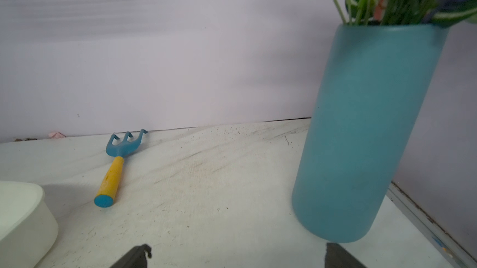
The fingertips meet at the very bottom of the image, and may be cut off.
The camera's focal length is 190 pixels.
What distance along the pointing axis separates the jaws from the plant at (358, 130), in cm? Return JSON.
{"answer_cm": 8.5}
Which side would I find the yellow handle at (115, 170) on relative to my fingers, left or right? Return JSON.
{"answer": "left"}
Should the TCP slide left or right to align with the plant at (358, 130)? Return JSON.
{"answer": "right"}
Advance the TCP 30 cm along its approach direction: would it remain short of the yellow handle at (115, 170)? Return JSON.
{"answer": false}
